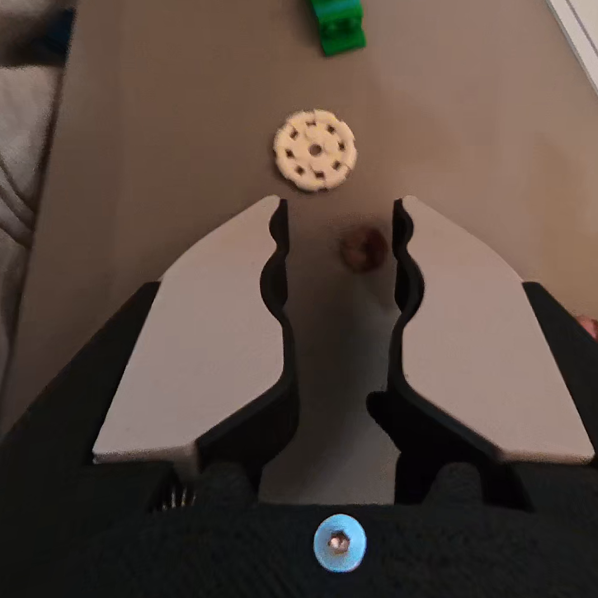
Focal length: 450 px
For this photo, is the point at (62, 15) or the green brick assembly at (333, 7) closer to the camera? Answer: The green brick assembly at (333, 7)
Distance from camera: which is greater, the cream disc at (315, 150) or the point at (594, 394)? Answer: The cream disc at (315, 150)
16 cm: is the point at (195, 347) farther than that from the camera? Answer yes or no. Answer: No
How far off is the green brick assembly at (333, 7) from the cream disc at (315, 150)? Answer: 4.8 cm
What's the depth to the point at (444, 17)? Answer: 14.9 cm
